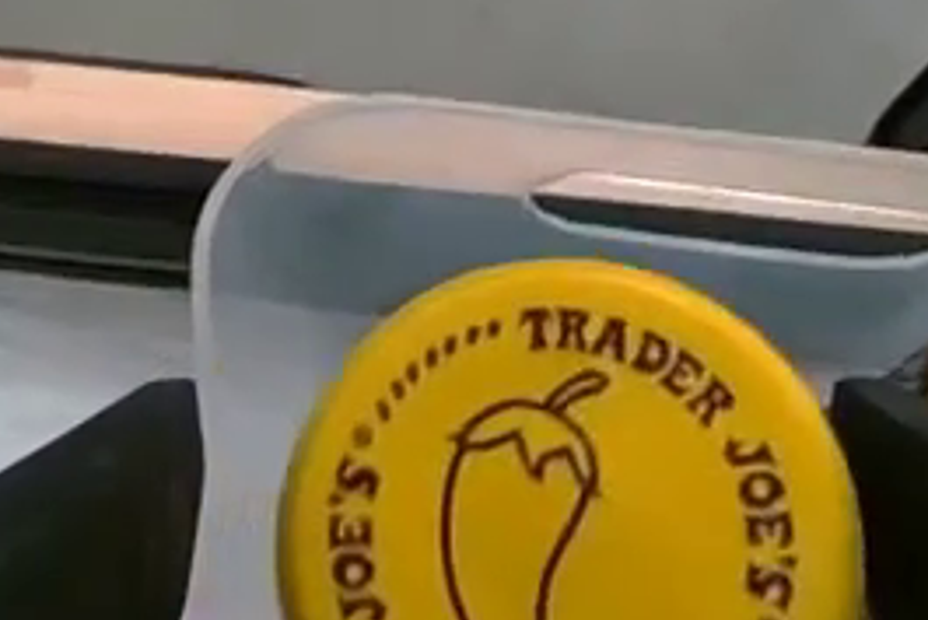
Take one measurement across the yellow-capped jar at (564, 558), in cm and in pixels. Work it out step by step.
Physical span ≈ 4.7 cm
Edges: (278, 558), (859, 558)
Apparent span = 859 - 278 = 581 px
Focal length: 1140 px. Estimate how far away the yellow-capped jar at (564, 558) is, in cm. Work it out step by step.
Distance = focal length * physical span / apparent span = 1140 * 4.7 / 581 = 9.2 cm
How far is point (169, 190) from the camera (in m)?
0.21
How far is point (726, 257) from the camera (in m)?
0.17
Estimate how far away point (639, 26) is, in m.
1.22
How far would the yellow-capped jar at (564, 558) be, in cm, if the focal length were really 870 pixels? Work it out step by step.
Distance = focal length * physical span / apparent span = 870 * 4.7 / 581 = 7.0 cm
